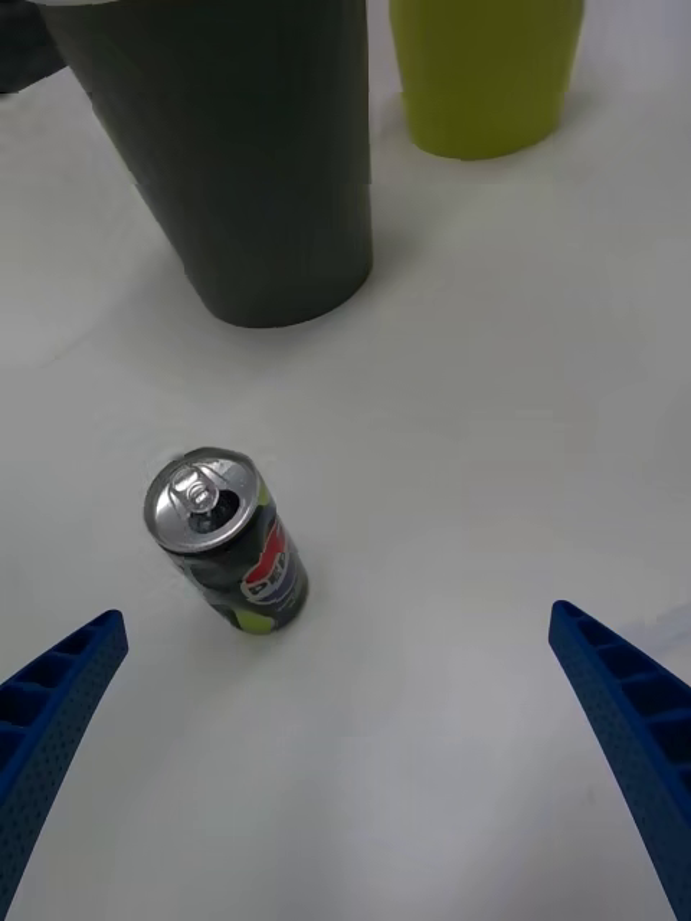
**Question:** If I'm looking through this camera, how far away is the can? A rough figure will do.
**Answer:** 23 cm

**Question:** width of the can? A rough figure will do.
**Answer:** 5 cm

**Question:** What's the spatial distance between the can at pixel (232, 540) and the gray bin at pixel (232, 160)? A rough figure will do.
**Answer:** 24 cm

